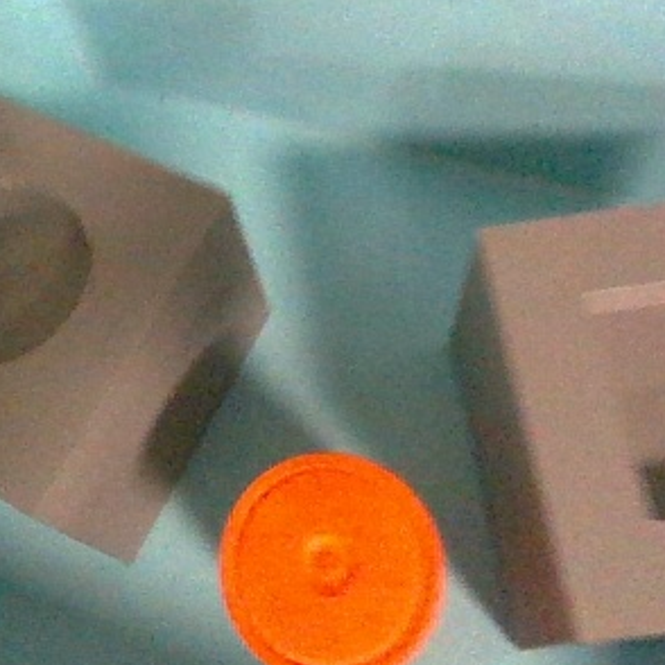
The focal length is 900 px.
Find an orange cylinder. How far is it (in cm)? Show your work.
Position in the image: (331, 568)
Opposite edges: (220, 572), (444, 572)
Apparent span = 444 - 220 = 224 px
Real span: about 4.5 cm
Depth = focal length * real span / apparent span = 900 * 4.5 / 224 = 18.1 cm
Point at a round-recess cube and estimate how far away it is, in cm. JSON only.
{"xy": [30, 306], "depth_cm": 22.6}
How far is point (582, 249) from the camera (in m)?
0.207
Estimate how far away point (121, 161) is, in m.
0.237
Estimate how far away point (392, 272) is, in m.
0.294
